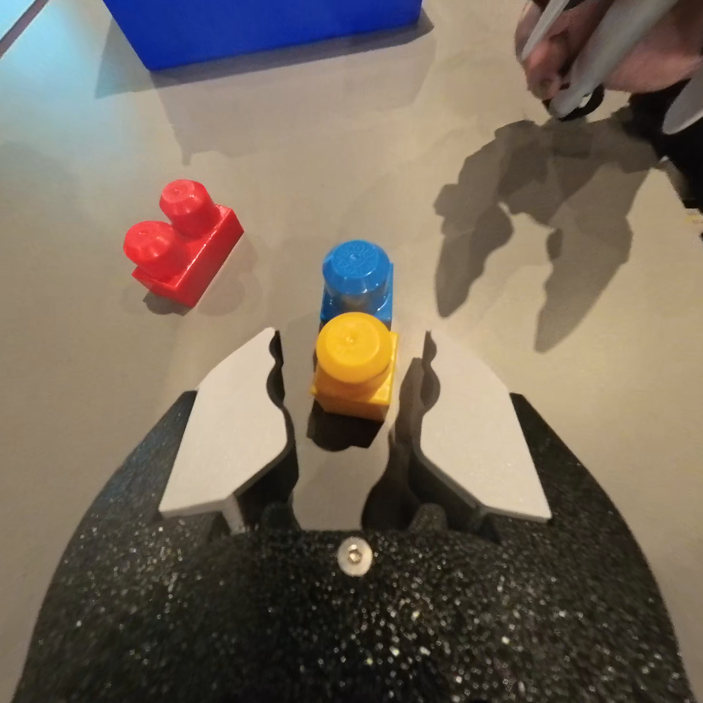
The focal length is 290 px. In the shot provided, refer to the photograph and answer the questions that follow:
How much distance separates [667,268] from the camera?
16.9 centimetres

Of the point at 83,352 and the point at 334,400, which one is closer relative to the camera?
the point at 334,400

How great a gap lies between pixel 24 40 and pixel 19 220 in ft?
0.983

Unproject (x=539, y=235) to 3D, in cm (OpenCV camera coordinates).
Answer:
(11.7, -7.3, 18.4)

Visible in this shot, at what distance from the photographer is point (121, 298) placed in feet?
0.603

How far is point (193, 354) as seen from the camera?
16.6 centimetres

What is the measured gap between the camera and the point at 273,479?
0.069 metres

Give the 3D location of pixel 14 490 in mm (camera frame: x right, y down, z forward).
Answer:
(-163, 67, 143)

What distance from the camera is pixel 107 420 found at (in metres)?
0.154

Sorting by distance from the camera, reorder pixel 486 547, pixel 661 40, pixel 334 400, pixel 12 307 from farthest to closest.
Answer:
pixel 12 307 → pixel 661 40 → pixel 334 400 → pixel 486 547

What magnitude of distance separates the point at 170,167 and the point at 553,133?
292 mm

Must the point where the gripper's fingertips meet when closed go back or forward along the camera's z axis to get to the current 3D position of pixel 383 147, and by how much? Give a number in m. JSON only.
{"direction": "forward", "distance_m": 0.081}

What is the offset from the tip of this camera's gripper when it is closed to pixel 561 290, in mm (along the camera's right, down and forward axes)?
(119, -26, 24)

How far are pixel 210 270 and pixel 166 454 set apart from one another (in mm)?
140

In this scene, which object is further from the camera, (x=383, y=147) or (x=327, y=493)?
(x=383, y=147)

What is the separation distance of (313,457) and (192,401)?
7.2cm

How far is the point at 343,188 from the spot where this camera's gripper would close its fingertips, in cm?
12.7

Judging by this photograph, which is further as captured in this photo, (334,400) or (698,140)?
(698,140)

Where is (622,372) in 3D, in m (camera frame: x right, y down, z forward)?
(0.136, 0.011, 0.147)

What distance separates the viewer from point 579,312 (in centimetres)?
16.2

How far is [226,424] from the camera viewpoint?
79 millimetres

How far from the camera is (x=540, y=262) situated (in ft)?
0.579

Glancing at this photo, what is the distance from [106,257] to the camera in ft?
0.650

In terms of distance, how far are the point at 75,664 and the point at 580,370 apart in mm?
192

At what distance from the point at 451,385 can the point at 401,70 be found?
0.313 m

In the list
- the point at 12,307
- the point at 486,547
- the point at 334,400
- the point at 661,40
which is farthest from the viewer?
the point at 12,307

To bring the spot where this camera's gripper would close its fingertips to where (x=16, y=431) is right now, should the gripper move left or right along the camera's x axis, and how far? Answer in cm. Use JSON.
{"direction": "left", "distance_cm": 17.5}
